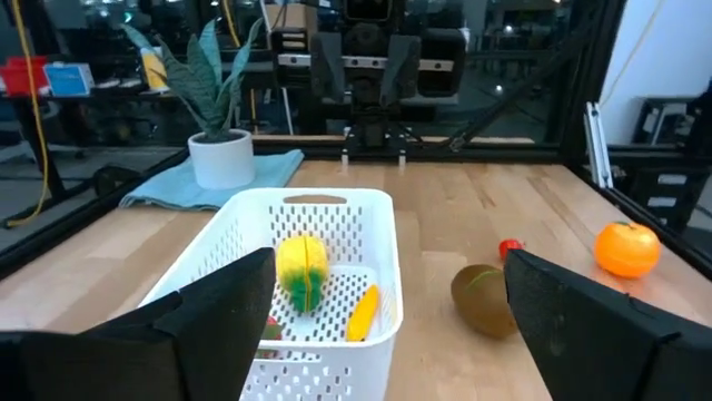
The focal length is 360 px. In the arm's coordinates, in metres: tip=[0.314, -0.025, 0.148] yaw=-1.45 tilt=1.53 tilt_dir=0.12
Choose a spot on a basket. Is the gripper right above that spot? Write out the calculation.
Basket: pixel (319, 368)
Where the gripper would land: below the picture
Error right in the picture ≈ -0.030 m
Error up in the picture ≈ 0.039 m
Picture right, in the arm's axes = (cos(yaw), sin(yaw)) = (cos(-1.45), sin(-1.45)) = (0.121, -0.993)
Picture up, in the arm's axes = (-sin(yaw), cos(yaw)) = (0.993, 0.121)
Move = error right · picture right + error up · picture up = -0.030 · (0.121, -0.993) + 0.039 · (0.993, 0.121) = (0.035, 0.035) m
Goal = tip + move = (0.314, -0.025) + (0.035, 0.035) = (0.349, 0.010) m
Distance to move = √(0.035² + 0.035²) = 0.049 m
Lined up (within 0.02 m)? 0.049 ≥ 0.02, so no
